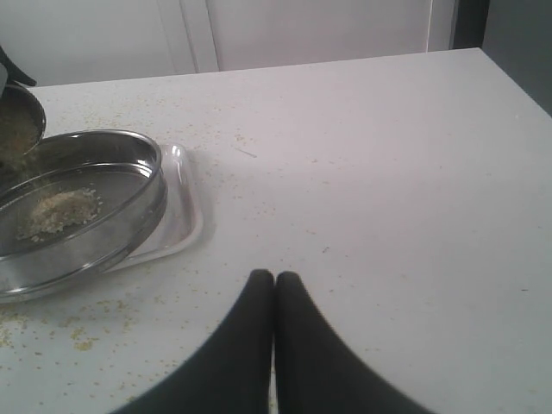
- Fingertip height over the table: 16.1 centimetres.
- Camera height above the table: 25.8 centimetres.
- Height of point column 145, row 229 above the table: 2.3 centimetres.
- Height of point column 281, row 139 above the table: 0.0 centimetres.
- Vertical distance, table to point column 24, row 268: 4.8 centimetres.
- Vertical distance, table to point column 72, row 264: 3.8 centimetres.
